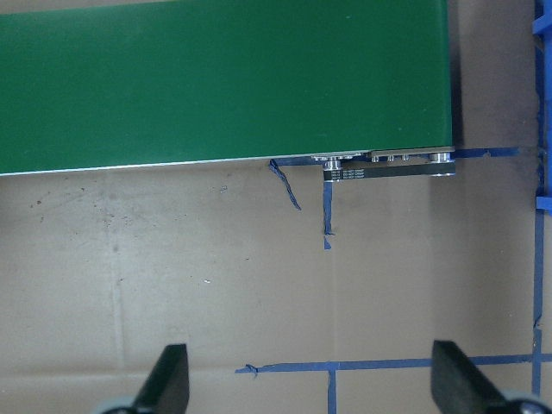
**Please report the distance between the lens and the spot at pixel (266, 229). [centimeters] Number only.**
46.0

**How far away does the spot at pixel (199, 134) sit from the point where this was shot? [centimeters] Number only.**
38.2

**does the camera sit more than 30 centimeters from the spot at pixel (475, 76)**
Yes

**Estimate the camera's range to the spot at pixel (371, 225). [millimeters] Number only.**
457

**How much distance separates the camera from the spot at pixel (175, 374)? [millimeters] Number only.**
129

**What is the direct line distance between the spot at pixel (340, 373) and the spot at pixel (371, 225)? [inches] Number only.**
7.0

